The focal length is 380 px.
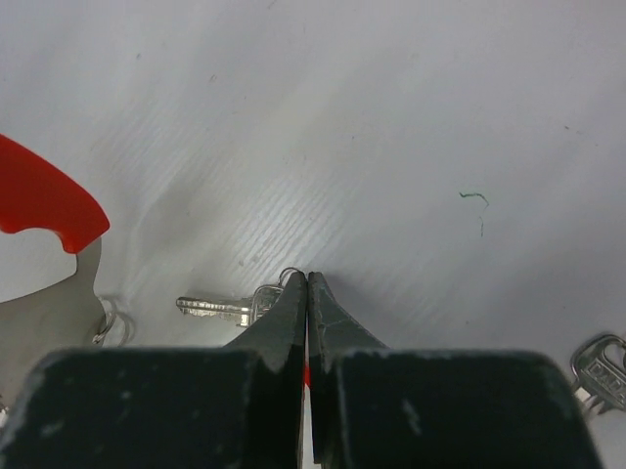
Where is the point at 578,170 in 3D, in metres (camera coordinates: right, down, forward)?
(0.097, -0.024, 0.138)

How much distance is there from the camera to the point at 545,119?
0.14 meters

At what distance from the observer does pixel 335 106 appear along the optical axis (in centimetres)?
15.9

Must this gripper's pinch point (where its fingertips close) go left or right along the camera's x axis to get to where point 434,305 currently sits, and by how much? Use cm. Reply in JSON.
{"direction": "right", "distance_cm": 4.8}

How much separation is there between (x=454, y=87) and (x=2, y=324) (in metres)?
0.20

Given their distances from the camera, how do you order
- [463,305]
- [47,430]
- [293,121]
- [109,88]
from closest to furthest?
[47,430]
[463,305]
[293,121]
[109,88]

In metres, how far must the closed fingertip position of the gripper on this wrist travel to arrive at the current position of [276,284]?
0.02

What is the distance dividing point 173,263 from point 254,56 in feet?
0.33

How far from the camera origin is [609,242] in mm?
133

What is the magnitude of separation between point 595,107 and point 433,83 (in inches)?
2.30

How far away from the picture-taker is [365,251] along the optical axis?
0.15 metres

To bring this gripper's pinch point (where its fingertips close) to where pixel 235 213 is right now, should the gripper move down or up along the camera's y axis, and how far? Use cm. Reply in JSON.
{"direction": "up", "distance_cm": 2.6}

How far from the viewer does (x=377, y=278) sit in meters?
0.15

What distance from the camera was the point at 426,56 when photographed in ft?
0.50

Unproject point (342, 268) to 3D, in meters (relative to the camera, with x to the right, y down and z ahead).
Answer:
(0.012, 0.013, 0.153)

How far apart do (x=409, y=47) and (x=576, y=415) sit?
15.5 cm

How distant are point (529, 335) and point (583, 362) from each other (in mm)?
19

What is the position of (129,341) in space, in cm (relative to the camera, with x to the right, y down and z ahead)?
(-8.2, 4.8, 17.0)

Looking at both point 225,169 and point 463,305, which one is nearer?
point 463,305

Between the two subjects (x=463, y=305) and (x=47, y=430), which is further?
(x=463, y=305)

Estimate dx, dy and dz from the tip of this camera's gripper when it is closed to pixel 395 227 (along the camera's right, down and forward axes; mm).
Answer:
(34, -20, 0)

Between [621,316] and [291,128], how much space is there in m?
0.14

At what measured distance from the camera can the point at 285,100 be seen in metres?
0.16

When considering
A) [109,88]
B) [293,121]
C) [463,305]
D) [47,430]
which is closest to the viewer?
[47,430]

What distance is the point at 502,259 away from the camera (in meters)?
0.14

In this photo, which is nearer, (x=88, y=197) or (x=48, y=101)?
(x=88, y=197)

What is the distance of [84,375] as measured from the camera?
3.2 cm
